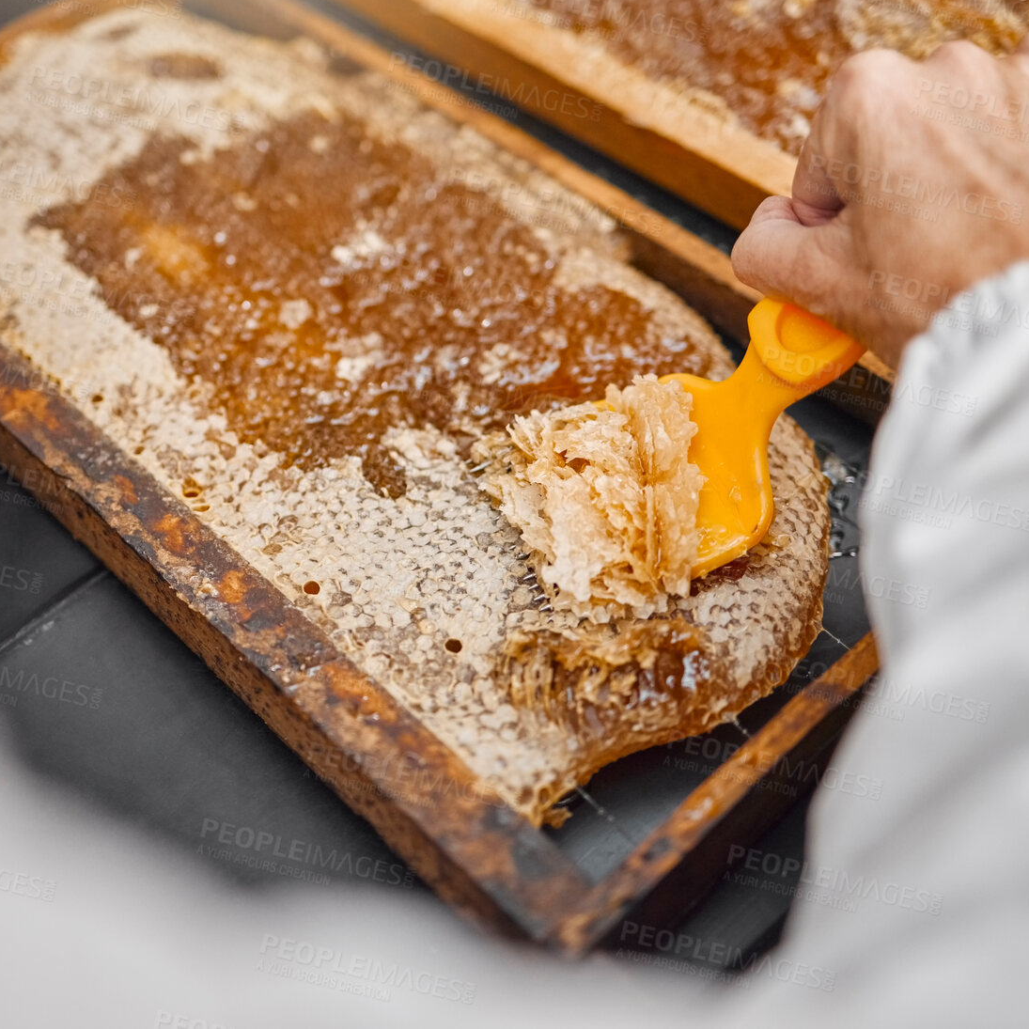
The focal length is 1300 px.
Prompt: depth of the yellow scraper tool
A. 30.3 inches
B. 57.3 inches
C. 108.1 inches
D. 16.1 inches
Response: D. 16.1 inches

